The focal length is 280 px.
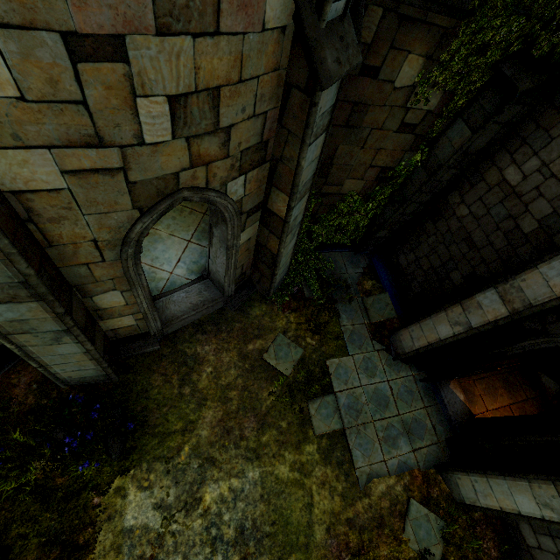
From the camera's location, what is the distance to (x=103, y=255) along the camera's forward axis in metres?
3.88

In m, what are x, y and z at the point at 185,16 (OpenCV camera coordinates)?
(-0.77, -2.14, 2.27)

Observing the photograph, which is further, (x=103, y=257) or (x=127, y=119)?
(x=103, y=257)

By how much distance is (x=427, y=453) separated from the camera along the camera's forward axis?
21.9 feet

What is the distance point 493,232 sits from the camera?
6008mm

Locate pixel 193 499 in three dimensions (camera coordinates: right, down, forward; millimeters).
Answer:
(-1626, 4134, 5281)

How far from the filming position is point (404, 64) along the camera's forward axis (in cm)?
500

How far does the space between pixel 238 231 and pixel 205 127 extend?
2.13 metres

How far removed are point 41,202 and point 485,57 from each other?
7.34 metres

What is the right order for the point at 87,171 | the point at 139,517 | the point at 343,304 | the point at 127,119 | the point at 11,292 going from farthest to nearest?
the point at 343,304 → the point at 139,517 → the point at 11,292 → the point at 87,171 → the point at 127,119

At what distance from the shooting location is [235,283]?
707cm

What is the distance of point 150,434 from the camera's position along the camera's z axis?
5590 millimetres

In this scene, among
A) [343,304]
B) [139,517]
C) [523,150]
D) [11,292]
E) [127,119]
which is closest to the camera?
[127,119]

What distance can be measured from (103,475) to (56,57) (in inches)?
245

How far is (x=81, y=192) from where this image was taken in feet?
9.87

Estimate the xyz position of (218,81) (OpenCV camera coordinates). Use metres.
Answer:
(-0.63, -2.02, 2.85)

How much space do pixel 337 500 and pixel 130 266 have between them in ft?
20.1

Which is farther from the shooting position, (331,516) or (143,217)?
(331,516)

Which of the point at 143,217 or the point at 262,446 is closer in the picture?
the point at 143,217

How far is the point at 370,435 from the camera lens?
259 inches

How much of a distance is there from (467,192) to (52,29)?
747 cm

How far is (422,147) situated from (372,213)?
201 centimetres

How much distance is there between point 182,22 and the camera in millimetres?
2289
